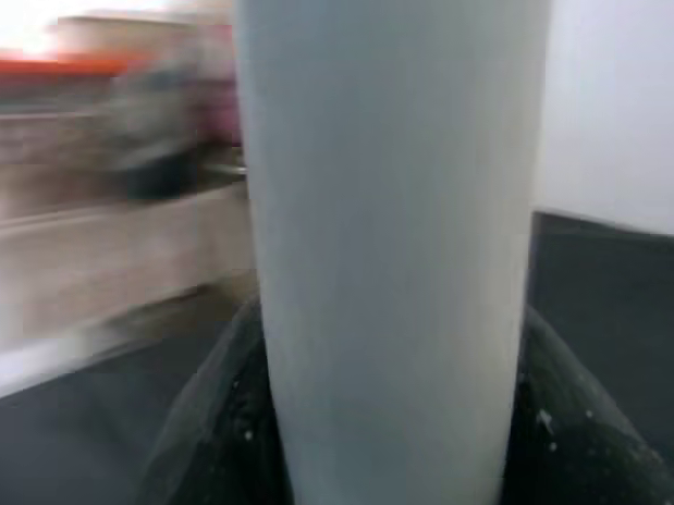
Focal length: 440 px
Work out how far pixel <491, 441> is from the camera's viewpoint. 0.060 m
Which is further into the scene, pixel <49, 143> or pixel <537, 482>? pixel <49, 143>
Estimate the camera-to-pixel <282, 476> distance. 0.064 m
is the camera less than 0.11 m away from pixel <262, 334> yes
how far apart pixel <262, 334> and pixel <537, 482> 0.044 m
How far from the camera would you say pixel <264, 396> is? 0.062 m
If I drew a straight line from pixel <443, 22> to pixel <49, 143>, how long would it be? 0.979 m
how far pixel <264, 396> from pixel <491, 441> 0.032 m
